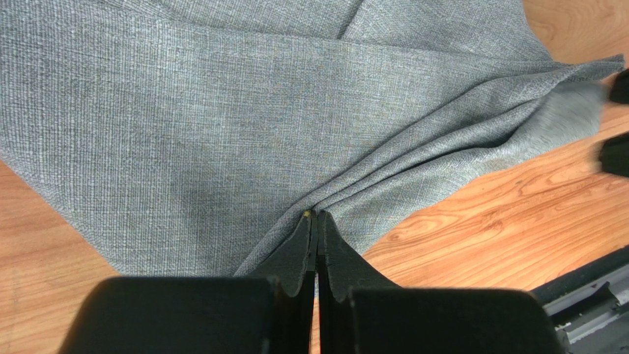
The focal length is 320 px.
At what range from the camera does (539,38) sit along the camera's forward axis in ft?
0.607

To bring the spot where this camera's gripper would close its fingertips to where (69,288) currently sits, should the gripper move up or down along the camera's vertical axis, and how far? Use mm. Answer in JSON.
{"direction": "down", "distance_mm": 26}

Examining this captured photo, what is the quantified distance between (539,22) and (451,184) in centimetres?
11.3

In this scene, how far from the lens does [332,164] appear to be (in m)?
0.151

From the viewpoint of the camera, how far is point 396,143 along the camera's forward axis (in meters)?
0.155

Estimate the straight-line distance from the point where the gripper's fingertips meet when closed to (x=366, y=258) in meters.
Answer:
0.042

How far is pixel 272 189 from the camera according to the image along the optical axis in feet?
0.472

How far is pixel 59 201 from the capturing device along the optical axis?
11.8cm

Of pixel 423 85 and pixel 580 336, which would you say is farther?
pixel 580 336

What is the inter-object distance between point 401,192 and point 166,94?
0.114 metres

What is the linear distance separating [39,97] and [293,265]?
0.107 meters

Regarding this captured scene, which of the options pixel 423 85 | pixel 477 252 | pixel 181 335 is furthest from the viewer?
pixel 477 252

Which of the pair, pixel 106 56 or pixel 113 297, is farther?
pixel 106 56

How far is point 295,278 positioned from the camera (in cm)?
7.5

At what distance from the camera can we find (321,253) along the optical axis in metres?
0.095

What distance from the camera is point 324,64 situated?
0.463 ft

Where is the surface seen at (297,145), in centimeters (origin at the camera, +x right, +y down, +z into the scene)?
(-1.0, -1.5, 14.4)

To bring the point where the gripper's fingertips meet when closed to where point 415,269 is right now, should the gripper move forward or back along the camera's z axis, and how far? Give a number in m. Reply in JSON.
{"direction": "forward", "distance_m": 0.035}

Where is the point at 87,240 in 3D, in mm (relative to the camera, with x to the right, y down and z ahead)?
(-91, 24, 124)

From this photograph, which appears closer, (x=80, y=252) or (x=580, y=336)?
(x=80, y=252)

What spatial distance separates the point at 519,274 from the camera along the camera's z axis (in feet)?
0.699

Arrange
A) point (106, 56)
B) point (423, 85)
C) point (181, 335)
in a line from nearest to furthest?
point (181, 335) → point (106, 56) → point (423, 85)

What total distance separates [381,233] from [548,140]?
10.1 cm

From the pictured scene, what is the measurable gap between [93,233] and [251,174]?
0.066 metres

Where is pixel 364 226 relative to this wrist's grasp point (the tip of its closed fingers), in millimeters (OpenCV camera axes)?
(24, 4, 10)

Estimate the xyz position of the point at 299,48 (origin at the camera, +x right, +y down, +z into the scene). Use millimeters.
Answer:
(-9, -56, 136)

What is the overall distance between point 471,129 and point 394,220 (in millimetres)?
60
